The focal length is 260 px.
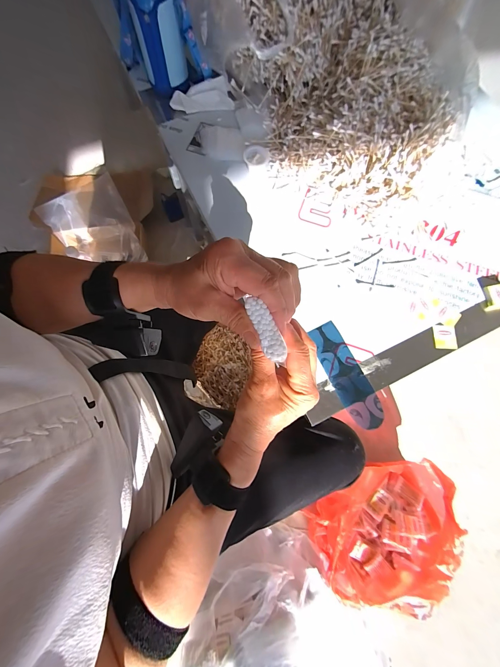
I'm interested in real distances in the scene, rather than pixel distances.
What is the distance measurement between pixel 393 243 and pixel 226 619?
92.6 centimetres

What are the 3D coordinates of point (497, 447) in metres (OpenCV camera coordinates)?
(0.835, 0.385, 0.873)

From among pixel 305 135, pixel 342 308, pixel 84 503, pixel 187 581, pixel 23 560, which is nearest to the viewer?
pixel 23 560

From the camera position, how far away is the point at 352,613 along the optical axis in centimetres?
71.3

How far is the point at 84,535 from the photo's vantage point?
5.73 inches

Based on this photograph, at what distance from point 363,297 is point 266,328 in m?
0.360

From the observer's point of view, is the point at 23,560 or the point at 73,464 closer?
the point at 23,560

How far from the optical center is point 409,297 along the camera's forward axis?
1.624 ft

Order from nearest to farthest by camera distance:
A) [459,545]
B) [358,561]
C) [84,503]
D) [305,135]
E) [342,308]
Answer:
[84,503]
[342,308]
[305,135]
[459,545]
[358,561]

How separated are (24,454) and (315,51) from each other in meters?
0.801

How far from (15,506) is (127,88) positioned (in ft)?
5.117

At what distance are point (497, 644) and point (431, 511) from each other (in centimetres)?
41.5

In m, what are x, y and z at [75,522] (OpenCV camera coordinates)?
(-0.099, 0.106, 0.146)

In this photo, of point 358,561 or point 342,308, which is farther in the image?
point 358,561

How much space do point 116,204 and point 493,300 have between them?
114.8cm

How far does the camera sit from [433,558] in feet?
2.145

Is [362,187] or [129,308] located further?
[362,187]

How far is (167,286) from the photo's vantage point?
22.4cm

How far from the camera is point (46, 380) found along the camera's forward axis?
6.75 inches

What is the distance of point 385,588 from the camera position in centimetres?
64.2

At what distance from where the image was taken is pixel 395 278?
19.81 inches

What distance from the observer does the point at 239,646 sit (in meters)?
0.503

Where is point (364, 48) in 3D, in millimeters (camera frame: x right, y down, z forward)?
(216, -538, 491)
